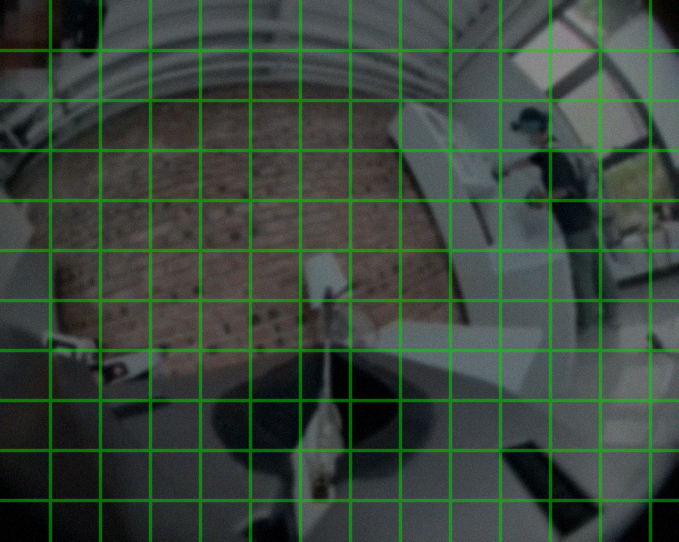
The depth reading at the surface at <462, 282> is 961 mm.
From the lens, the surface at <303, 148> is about 828 mm away.
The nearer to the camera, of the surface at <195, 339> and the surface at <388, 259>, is the surface at <195, 339>.
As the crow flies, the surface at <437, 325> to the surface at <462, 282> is 541 mm.
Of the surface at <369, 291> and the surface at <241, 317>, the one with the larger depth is the surface at <369, 291>.
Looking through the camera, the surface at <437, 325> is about 594 mm away.
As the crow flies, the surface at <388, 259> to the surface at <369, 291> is 201 mm.
